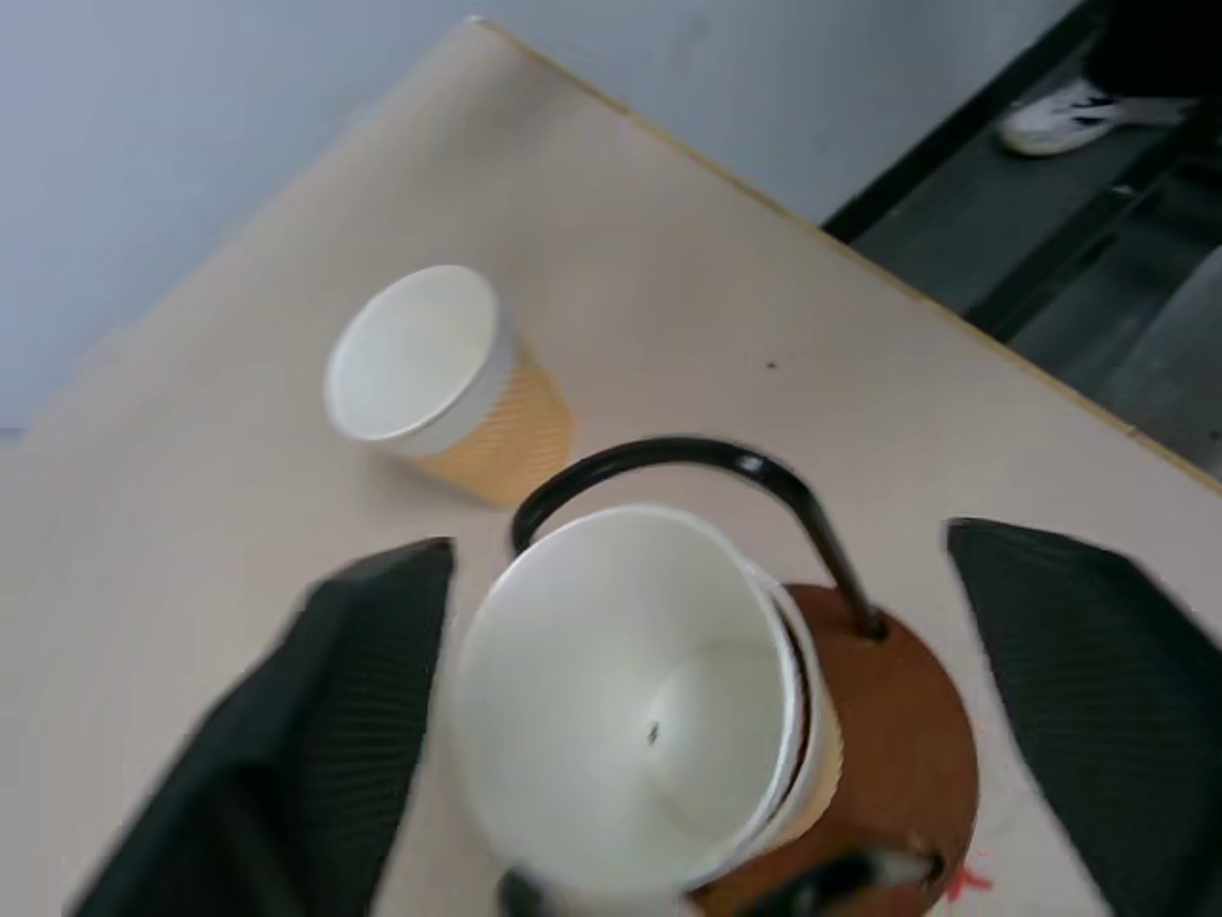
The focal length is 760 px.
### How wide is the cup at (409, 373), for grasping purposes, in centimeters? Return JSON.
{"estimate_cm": 6.7}

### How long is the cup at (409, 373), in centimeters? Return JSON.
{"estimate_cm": 9.6}

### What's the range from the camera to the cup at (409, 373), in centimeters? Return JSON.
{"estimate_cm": 26.9}

